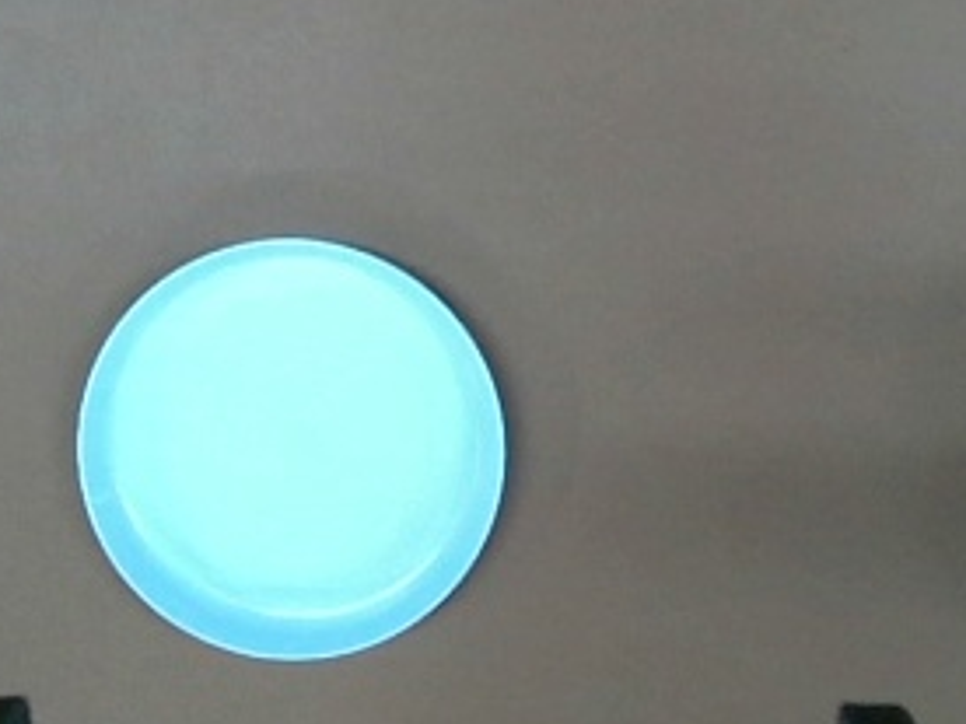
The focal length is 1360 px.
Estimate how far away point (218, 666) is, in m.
0.615
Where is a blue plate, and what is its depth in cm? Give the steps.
Location: (292, 449)
Edge pixels: (78, 449), (505, 449)
Apparent span = 505 − 78 = 427 px
Real span ≈ 18.8 cm
Distance = focal length × real span / apparent span = 1360 × 18.8 / 427 = 59.9 cm
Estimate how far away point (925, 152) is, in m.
0.599
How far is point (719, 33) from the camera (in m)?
0.595
